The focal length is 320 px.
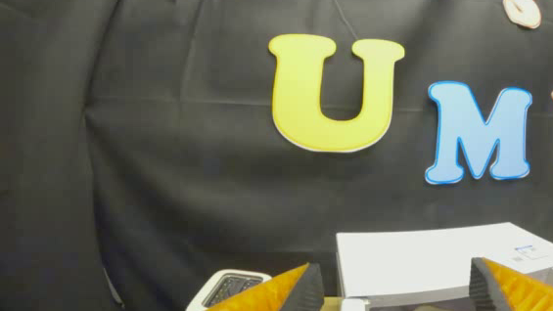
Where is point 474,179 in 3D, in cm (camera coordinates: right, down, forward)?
(55.3, 9.1, 76.1)

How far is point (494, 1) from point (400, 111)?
557 mm

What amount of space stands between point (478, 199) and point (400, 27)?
0.619m

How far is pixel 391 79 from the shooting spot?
755 millimetres

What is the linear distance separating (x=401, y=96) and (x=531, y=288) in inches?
29.92

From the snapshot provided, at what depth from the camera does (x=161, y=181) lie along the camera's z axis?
0.782 m

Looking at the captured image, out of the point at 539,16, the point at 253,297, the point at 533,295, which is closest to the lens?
the point at 533,295

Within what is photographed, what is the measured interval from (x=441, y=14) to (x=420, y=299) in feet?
2.825

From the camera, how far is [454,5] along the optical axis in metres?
0.726

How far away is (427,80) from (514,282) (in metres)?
0.792

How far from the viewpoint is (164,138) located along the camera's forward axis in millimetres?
778

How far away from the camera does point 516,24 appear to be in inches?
27.80

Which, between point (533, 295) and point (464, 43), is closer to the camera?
point (533, 295)

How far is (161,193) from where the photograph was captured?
2.571ft

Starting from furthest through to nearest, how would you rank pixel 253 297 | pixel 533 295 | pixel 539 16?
pixel 539 16, pixel 253 297, pixel 533 295

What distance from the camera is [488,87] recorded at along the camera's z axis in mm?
734

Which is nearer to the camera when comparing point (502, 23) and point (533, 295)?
point (533, 295)

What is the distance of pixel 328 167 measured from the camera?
0.772m

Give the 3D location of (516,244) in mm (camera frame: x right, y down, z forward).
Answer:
(442, 220, 456)

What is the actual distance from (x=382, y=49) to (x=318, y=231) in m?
0.570

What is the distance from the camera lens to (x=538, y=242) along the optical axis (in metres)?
0.440

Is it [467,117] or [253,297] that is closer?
[253,297]

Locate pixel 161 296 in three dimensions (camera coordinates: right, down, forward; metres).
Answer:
(-0.391, 0.475, 0.821)
